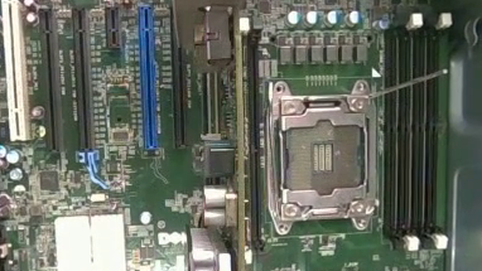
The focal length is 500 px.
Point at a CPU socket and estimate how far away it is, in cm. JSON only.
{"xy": [321, 136], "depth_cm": 33.4}
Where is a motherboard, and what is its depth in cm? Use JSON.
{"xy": [112, 138], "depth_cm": 32.4}
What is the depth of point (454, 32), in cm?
33.1
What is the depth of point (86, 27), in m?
0.310
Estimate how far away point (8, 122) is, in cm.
31.3
